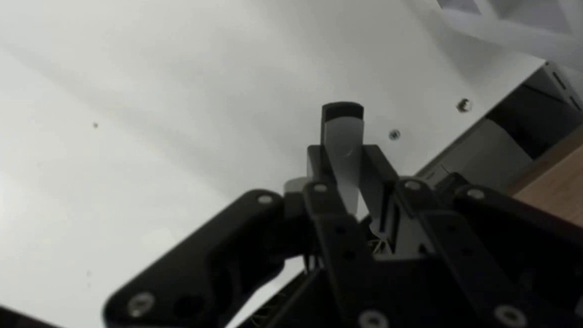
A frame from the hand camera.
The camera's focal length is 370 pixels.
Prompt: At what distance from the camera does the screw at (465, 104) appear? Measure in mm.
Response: 244 mm

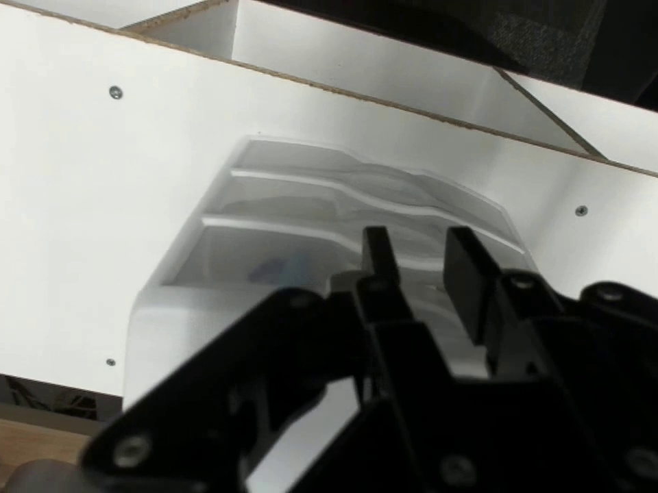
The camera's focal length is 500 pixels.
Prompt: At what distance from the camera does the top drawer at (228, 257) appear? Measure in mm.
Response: 188 mm

